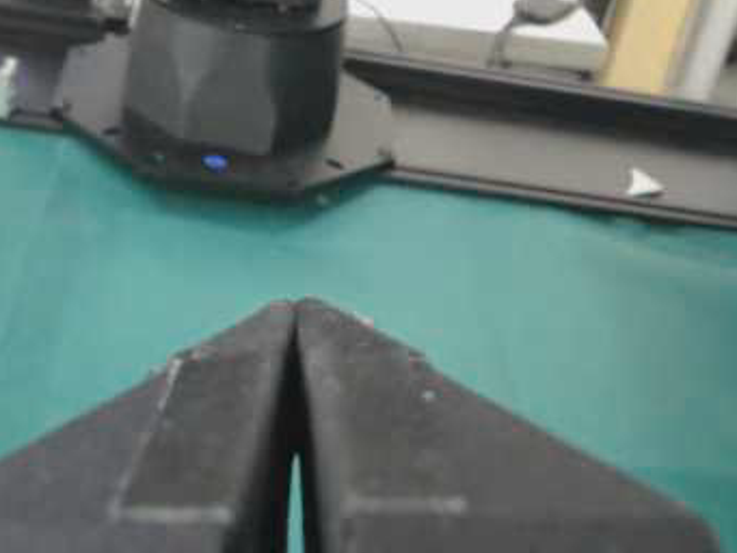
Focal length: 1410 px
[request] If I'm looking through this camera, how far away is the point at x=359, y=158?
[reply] 71.2 centimeters
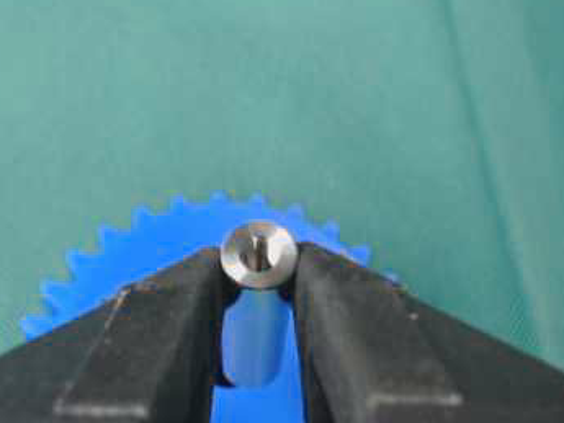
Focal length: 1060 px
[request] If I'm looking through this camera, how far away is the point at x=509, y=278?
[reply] 23.4 centimeters
